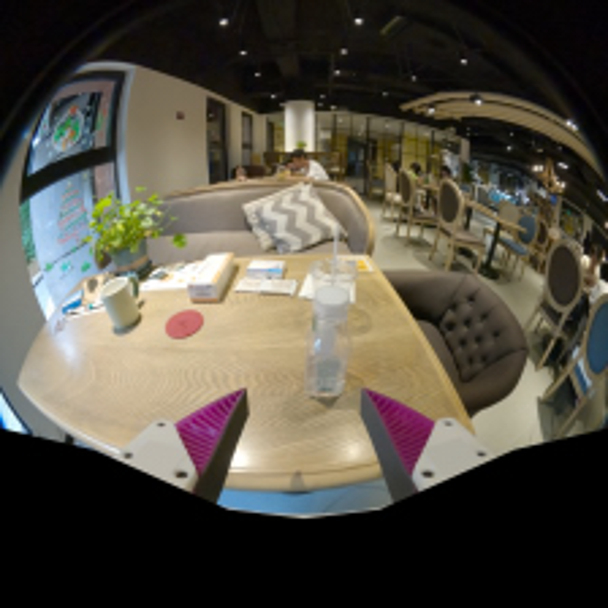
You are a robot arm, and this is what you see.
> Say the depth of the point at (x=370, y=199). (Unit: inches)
204.0 in or so.
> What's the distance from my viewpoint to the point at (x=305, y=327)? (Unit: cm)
Depth: 45.6 cm.
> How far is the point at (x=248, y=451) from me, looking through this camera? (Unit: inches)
About 10.0 in from the camera.
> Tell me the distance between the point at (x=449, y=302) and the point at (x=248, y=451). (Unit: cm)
Somewhere around 85.1 cm.
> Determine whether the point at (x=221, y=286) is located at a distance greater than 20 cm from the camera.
Yes
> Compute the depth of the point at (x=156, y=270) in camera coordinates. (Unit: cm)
About 66.1 cm.
